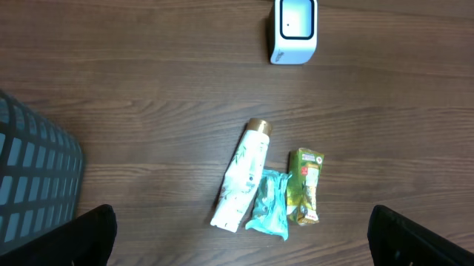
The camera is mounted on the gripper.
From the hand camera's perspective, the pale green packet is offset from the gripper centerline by 10.1 inches down.
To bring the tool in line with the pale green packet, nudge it right.
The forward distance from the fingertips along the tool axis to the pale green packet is 9.5 inches.
